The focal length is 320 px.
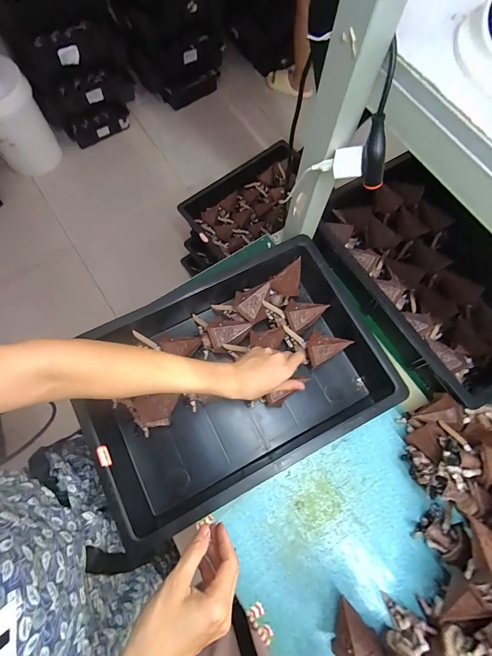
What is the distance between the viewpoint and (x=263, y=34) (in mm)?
1435

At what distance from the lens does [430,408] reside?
1.670 feet

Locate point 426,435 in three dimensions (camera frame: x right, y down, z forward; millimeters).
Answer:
(282, 168, 502)

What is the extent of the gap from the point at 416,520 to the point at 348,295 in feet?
1.256

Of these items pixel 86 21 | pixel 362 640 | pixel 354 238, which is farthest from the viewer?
pixel 86 21

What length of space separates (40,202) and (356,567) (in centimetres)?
174.6

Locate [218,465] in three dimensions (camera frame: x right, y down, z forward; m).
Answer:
(-0.044, 0.224, 0.525)

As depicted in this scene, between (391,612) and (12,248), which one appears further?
(12,248)

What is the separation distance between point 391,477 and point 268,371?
0.934 feet

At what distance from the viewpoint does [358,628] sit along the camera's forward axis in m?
0.441

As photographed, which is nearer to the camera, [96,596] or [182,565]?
[182,565]

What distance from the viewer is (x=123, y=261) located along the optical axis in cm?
156.2

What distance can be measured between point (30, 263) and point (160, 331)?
1250 millimetres

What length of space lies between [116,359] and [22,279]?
143.7 cm

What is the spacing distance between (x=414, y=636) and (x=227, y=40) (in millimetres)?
2031

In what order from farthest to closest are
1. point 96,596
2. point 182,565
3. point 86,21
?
1. point 86,21
2. point 96,596
3. point 182,565

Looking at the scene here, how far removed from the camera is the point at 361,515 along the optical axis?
1.684ft

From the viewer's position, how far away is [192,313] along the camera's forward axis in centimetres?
58.4

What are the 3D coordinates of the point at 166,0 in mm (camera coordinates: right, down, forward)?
(-299, -1235, 1208)

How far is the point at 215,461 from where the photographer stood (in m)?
0.526

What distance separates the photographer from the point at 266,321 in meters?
0.579

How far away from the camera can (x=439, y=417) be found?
0.496 metres

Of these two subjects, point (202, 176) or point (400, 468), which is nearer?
point (400, 468)
